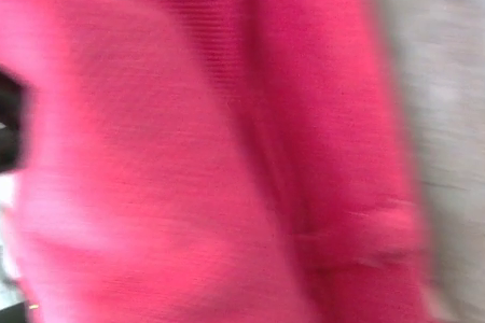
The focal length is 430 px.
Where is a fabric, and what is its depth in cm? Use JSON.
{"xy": [219, 232], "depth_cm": 8.7}
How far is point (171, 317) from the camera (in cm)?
8.8
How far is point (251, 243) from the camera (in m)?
0.090
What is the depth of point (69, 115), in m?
0.079
